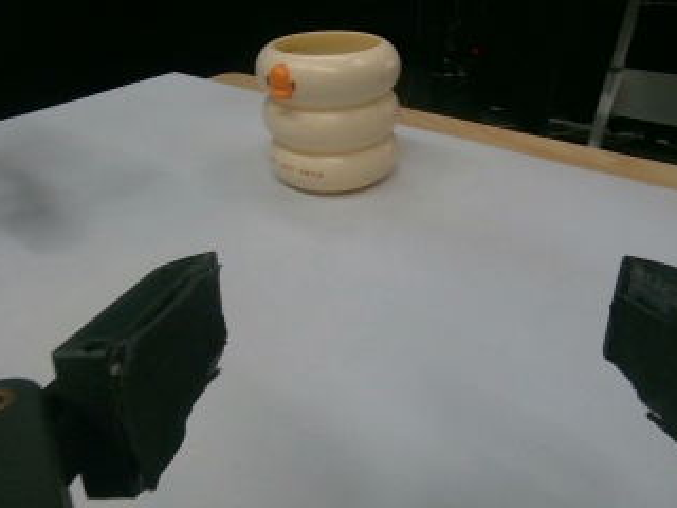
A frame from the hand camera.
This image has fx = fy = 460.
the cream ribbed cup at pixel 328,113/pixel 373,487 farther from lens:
The cream ribbed cup at pixel 328,113.
